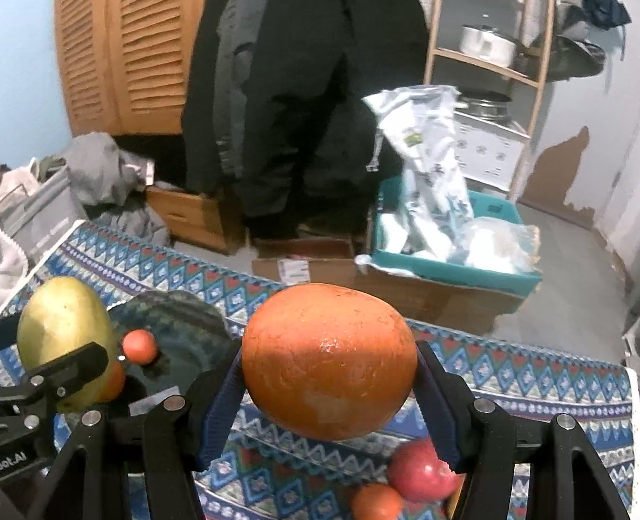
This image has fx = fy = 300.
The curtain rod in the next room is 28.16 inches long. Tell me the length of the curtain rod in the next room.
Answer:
The curtain rod in the next room is 28.16 inches long.
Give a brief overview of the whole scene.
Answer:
A black gripper holds a large, round orange item above a patterned cloth, with a yellow-green fruit, a dark plate and smaller red and orange items nearby. Behind it is a cluttered room with hanging dark clothes, a teal bin holding plastic bags, a cardboard box and a shelf with pots.
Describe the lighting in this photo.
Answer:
Soft, fairly even indoor light
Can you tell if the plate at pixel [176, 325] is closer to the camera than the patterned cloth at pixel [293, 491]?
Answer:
No.
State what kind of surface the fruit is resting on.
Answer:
The fruit is on a surface covered with a patterned cloth, mostly blue and white.
